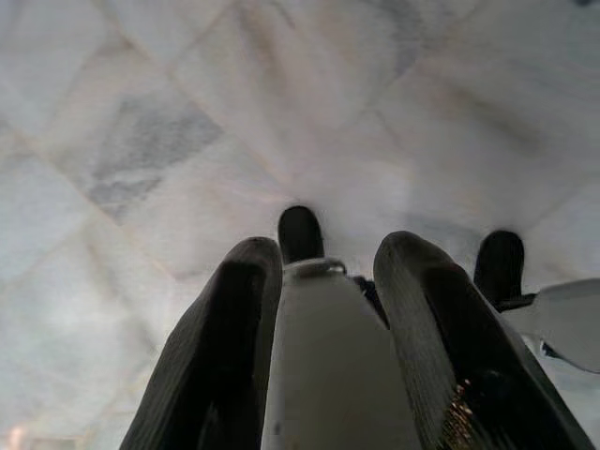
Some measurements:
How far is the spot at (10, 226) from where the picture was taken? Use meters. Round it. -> Looking through the camera, the spot at (10, 226) is about 0.69 meters away.
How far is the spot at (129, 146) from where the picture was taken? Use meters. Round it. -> Looking through the camera, the spot at (129, 146) is about 0.66 meters away.
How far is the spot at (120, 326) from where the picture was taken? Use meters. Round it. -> Looking through the camera, the spot at (120, 326) is about 0.69 meters away.
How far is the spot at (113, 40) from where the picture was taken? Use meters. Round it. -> Looking through the camera, the spot at (113, 40) is about 0.64 meters away.
